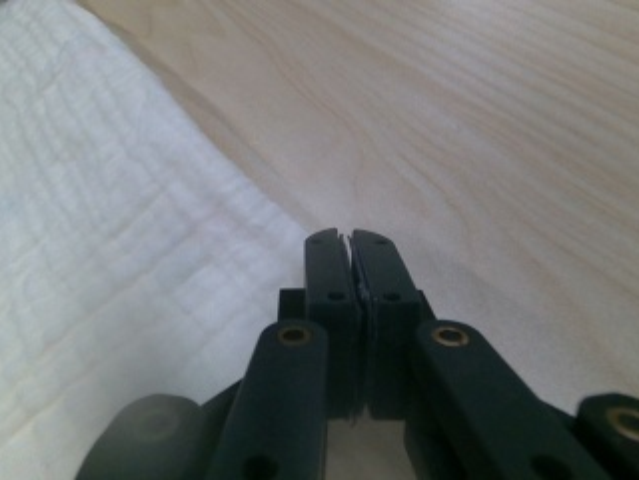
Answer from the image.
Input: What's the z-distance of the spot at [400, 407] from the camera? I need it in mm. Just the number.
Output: 79
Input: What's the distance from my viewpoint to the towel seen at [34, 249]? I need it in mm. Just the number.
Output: 139
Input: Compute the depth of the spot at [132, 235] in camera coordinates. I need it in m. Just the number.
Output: 0.134
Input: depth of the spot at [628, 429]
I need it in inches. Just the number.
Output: 2.2
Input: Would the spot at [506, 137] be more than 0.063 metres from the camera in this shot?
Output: yes
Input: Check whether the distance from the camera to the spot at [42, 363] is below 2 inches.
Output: no
